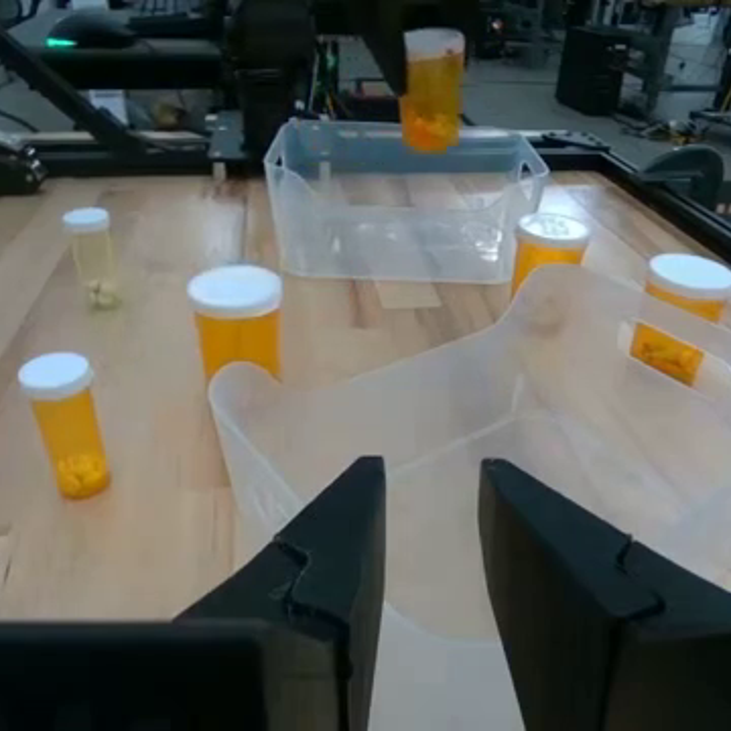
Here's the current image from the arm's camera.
Centering the tool tip on the white cap at pixel (234, 293) calls for a sideways translation of 0.079 metres left.
With respect to the fingers, the pale translucent white-capped bottle at pixel (86, 222) is located on the left.
Depth-wise, along the approach, the pale translucent white-capped bottle at pixel (86, 222) lies in front of the fingers by 0.324 metres.
The forward distance from the fingertips along the gripper's axis to the white cap at pixel (234, 293) is 0.215 metres.
